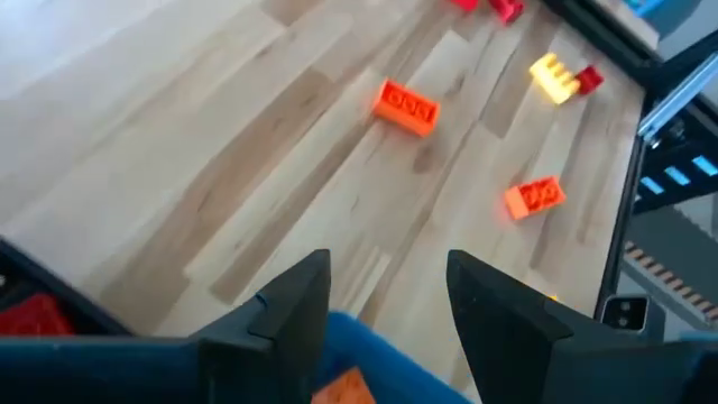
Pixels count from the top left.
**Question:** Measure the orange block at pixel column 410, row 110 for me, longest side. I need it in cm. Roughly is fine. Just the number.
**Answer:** 6

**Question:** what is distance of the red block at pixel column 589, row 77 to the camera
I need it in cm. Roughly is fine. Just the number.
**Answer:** 50

